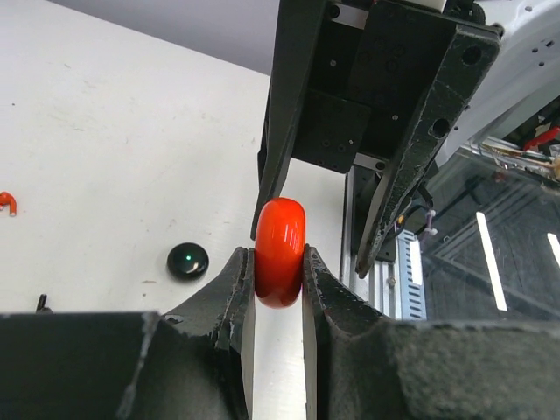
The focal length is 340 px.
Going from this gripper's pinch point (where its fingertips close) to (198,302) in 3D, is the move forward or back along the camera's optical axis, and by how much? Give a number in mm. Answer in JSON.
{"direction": "back", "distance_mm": 63}

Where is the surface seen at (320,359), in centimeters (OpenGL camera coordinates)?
(0.8, -2.7, -6.4)

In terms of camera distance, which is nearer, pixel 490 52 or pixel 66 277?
pixel 490 52

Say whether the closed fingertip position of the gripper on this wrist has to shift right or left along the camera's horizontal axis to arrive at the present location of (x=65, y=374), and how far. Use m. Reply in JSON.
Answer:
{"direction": "left", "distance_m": 0.020}

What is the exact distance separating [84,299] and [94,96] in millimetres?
342

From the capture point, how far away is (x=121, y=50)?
629 mm

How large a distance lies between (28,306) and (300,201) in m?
0.362

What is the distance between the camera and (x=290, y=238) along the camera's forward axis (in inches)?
5.29

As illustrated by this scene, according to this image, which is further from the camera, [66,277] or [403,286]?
[403,286]

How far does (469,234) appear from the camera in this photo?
0.597m

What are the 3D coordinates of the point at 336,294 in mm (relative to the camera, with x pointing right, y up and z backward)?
(15, -22, -92)

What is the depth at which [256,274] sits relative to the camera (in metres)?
0.136

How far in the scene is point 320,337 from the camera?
0.066 m

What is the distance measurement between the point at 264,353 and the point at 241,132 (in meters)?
0.361

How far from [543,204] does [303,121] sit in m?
0.745

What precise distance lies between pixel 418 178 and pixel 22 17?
0.766m

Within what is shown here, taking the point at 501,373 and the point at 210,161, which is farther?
the point at 210,161

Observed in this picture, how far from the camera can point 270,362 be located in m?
0.383

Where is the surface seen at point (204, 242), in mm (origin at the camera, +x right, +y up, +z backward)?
(-99, -38, -447)

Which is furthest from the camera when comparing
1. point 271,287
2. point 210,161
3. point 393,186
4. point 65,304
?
point 210,161

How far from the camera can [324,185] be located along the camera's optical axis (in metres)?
0.567

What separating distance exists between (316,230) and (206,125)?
0.255m

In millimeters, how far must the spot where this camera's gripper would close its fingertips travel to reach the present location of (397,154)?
77

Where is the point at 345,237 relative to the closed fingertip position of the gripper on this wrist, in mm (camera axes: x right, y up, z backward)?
(98, -18, -370)

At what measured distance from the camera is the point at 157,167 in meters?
0.497

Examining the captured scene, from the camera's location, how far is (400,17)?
15.0 cm

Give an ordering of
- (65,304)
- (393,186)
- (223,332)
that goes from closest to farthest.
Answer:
(223,332) → (393,186) → (65,304)
